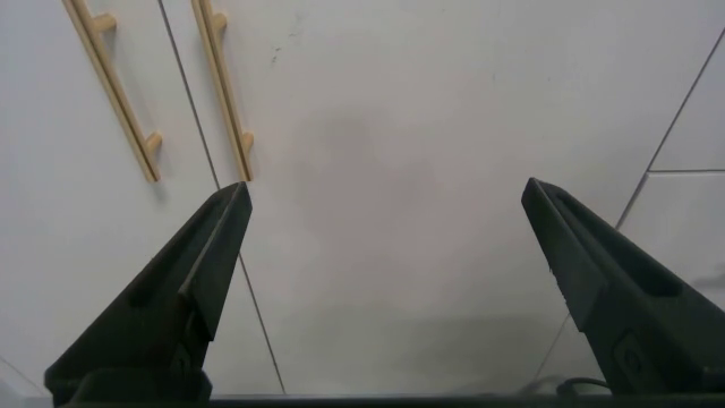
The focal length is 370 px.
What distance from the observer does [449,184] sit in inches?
12.88

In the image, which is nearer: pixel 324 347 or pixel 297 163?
pixel 297 163

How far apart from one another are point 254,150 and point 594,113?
0.27 metres

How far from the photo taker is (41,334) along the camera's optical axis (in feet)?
1.58

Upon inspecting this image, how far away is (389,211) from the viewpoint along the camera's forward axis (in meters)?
0.35

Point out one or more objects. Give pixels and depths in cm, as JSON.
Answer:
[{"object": "pale cabinet doors", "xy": [395, 170], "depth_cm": 31.8}]

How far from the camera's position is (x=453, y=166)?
0.32 metres

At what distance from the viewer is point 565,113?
283 mm

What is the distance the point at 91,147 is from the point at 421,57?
0.915 feet

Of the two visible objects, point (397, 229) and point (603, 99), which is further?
point (397, 229)

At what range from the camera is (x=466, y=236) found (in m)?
0.37

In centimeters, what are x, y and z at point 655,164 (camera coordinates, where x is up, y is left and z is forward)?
(3.9, -25.7, 31.1)

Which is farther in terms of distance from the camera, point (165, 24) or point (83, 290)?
point (83, 290)

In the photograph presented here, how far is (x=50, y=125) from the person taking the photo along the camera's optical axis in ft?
0.96

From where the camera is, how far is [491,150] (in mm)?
304

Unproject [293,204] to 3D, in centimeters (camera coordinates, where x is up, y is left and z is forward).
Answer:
(0.5, 6.0, 34.5)

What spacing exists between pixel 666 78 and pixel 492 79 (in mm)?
130

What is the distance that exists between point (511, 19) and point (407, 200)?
0.536 ft
